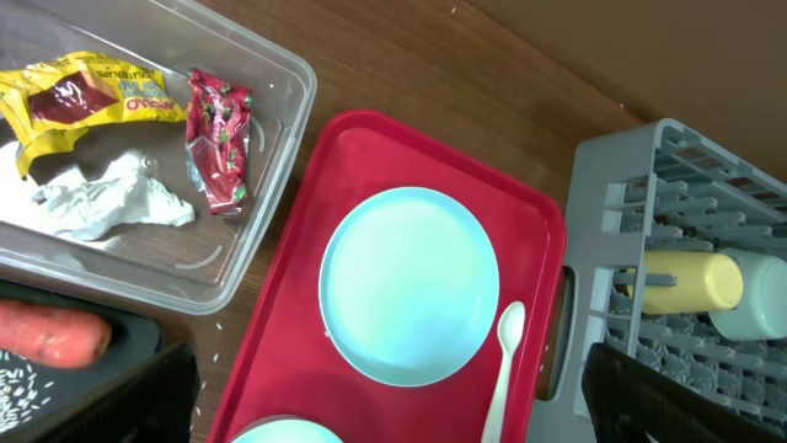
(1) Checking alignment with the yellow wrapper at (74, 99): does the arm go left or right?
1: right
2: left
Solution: 2
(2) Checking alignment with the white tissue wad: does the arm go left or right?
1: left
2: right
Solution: 1
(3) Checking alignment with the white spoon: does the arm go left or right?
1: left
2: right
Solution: 2
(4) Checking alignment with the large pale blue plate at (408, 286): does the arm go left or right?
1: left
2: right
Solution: 2
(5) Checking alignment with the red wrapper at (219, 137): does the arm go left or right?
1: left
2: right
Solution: 1
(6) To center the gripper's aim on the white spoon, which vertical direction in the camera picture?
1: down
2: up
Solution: 1
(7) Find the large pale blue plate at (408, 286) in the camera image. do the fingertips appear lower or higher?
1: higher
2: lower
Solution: 2
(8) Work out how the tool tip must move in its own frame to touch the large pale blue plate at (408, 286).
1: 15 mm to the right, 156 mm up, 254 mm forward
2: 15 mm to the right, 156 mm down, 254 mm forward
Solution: 2
